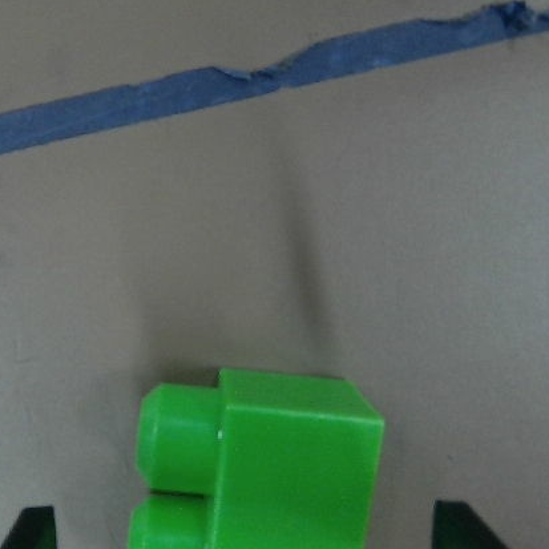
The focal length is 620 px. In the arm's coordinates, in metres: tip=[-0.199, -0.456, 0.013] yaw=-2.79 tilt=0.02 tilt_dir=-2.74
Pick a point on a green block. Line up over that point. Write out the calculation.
Green block: at (265, 457)
Going straight down, the gripper lands at: (240, 517)
Offset right in the image ≈ 0.005 m
Offset up in the image ≈ 0.022 m
Image right, in the arm's axes = (cos(yaw), sin(yaw)) = (cos(-2.79), sin(-2.79)) = (-0.939, -0.344)
Image up, in the arm's axes = (-sin(yaw), cos(yaw)) = (0.344, -0.939)
Move = offset right × image right + offset up × image up = 0.005 × (-0.939, -0.344) + 0.022 × (0.344, -0.939) = (0.003, -0.022) m
Goal = tip + move = (-0.199, -0.456) + (0.003, -0.022) = (-0.196, -0.478) m
Length of the move = √(0.003² + (-0.022)²) = 0.022 m
Lined up to begin with (within 0.02 m)? 0.022 ≥ 0.02, so no
